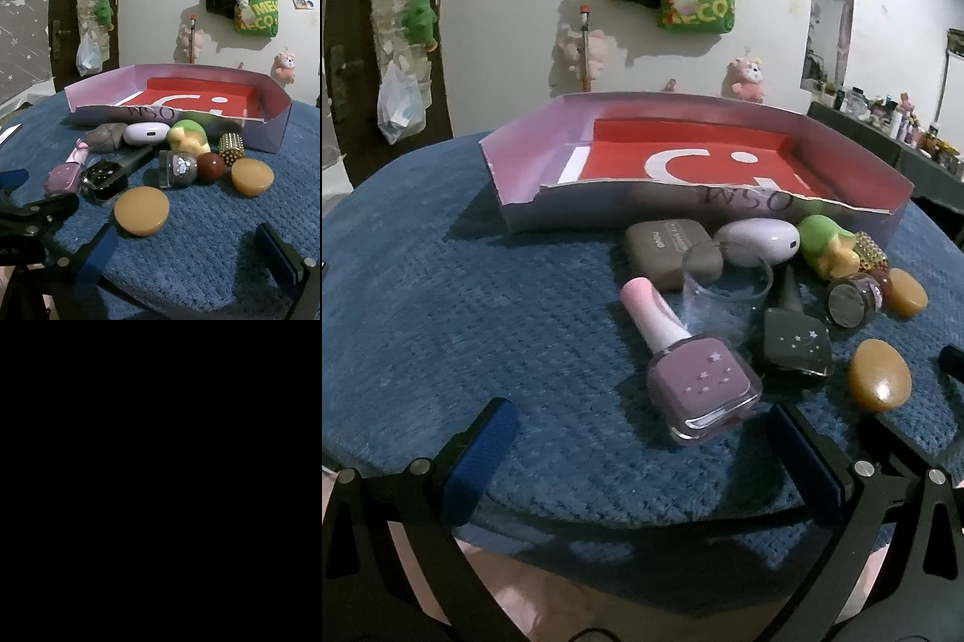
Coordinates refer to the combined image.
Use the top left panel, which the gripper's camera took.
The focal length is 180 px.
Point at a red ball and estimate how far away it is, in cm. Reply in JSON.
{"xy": [211, 166], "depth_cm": 14.6}
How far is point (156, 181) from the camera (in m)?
0.158
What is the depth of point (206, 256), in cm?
10.6
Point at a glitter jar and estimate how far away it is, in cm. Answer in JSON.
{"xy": [180, 169], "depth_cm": 13.7}
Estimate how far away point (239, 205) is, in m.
0.139
